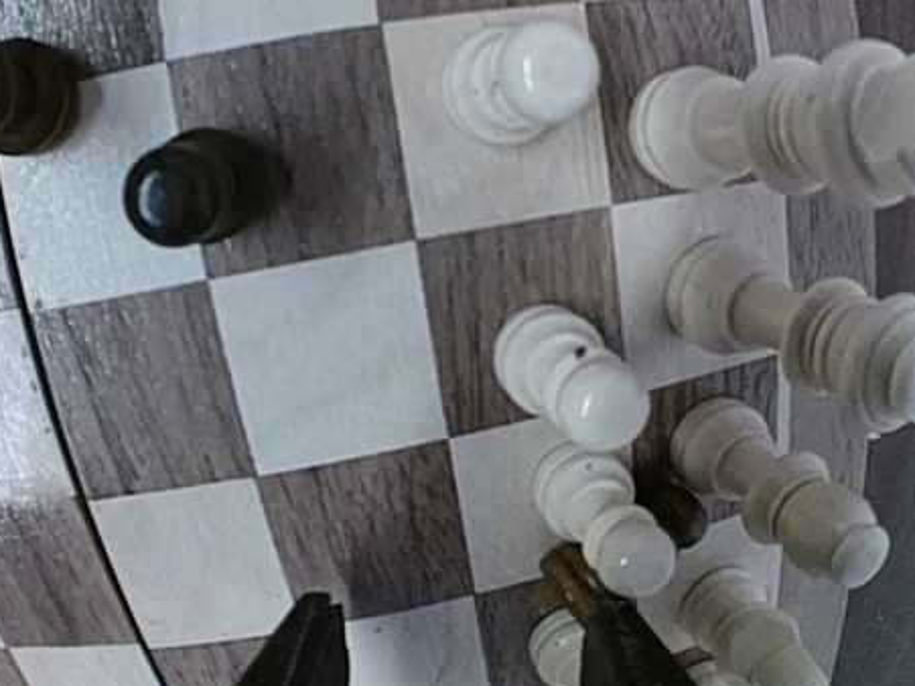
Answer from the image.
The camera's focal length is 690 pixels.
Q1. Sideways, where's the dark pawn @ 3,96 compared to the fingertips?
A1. Left: 5.1 cm.

